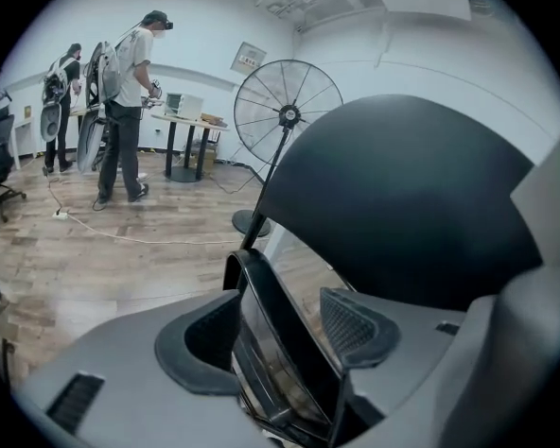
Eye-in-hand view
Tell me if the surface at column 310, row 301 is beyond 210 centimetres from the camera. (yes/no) no
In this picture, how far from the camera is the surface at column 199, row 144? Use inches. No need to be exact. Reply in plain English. From the viewpoint of this photo, the surface at column 199, row 144 is 82 inches away.
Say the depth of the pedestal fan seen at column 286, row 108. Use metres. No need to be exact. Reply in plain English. Seen from the camera, the pedestal fan seen at column 286, row 108 lies at a depth of 0.85 metres.
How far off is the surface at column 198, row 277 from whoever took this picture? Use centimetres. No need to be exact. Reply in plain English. The estimated depth of the surface at column 198, row 277 from the camera is 83 centimetres.
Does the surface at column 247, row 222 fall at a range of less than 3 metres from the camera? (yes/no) yes
